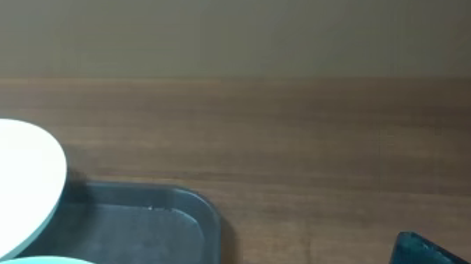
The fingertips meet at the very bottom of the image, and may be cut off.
**Question:** I'd like the distance from the camera to the grey tray at x=140, y=228. In meters, please. Reply in plain English.
**Answer:** It's 0.366m away.

**Question:** what sideways move puts the gripper in line with the grey tray at x=140, y=228, in meters? Reply in plain English.
**Answer:** Around 0.027m left.

